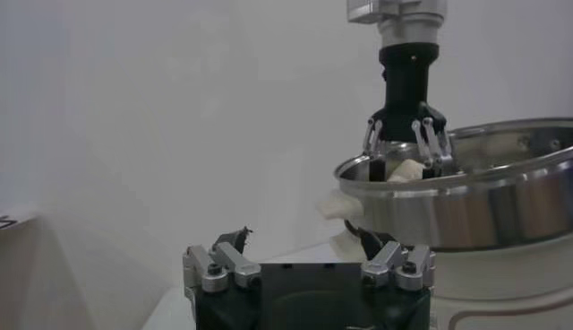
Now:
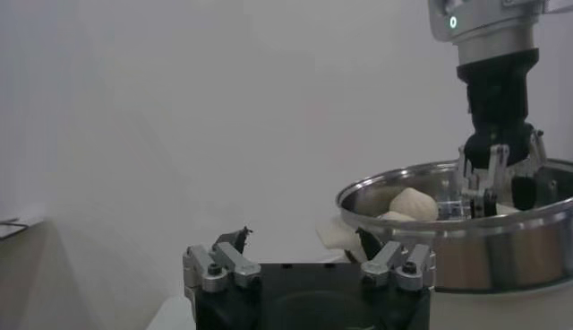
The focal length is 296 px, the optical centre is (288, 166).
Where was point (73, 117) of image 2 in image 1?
[62, 108]
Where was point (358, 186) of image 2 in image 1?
[357, 160]
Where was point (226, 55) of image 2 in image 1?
[216, 38]
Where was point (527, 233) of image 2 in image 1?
[531, 185]
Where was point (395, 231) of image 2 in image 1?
[396, 194]
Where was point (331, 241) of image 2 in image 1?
[330, 211]
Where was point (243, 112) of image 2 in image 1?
[236, 97]
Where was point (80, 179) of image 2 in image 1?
[72, 172]
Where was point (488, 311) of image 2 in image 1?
[494, 268]
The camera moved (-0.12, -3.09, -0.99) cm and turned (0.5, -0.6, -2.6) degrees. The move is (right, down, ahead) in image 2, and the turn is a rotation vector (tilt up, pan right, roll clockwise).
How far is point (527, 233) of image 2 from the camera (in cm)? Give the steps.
Same point in image 1: (531, 185)
Lens distortion: small
Without the rotation = (531, 185) rotated by (-0.5, 0.6, 2.6) degrees = (535, 199)
Shift in y = 199 − 233 = -34 px
Pixels from centre = 199 − 166 = 33 px
Depth = (focal length × move down − pixels from centre × move ahead) ÷ shift = (296 × (-3.09) − 33 × (-0.99)) ÷ (-34) = (-914.64 − (-32.67)) ÷ (-34) = -881.97 ÷ (-34) = 25.9 cm
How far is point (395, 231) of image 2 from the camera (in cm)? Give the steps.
Same point in image 1: (396, 194)
Lens distortion: small
Without the rotation = (396, 194) rotated by (-0.5, 0.6, 2.6) degrees = (398, 202)
Shift in y = 202 − 231 = -29 px
Pixels from centre = 202 − 166 = 36 px
Depth = (focal length × move down − pixels from centre × move ahead) ÷ shift = (296 × (-3.09) − 36 × (-0.99)) ÷ (-29) = (-914.64 − (-35.64)) ÷ (-29) = -879 ÷ (-29) = 30.3 cm
